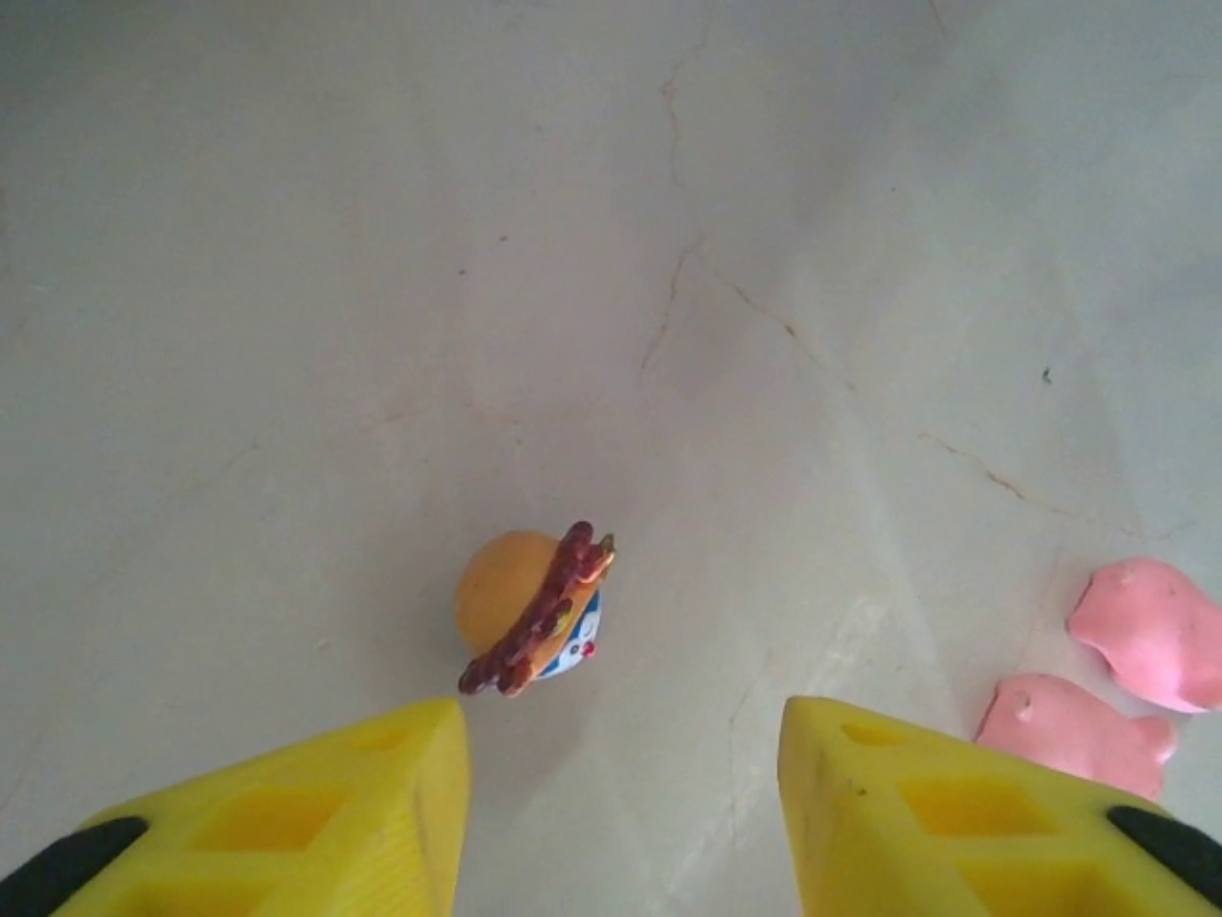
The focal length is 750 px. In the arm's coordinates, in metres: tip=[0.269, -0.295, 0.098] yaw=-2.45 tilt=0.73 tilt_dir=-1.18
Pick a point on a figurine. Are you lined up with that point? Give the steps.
Figurine: pixel (527, 602)
Where the gripper would land, going straight down: (532, 696)
Offset right in the image ≈ -0.008 m
Offset up in the image ≈ 0.018 m
Image right, in the arm's axes = (cos(yaw), sin(yaw)) = (cos(-2.45), sin(-2.45)) = (-0.770, -0.638)
Image up, in the arm's axes = (-sin(yaw), cos(yaw)) = (0.638, -0.770)
Move = offset right × image right + offset up × image up = -0.008 × (-0.770, -0.638) + 0.018 × (0.638, -0.770) = (0.018, -0.009) m
Target = tip + move = (0.269, -0.295) + (0.018, -0.009) = (0.287, -0.304) m
Distance to move = √(0.018² + (-0.009)²) = 0.02012 m
Lined up (within 0.02 m)? 0.02012 ≥ 0.02, so no
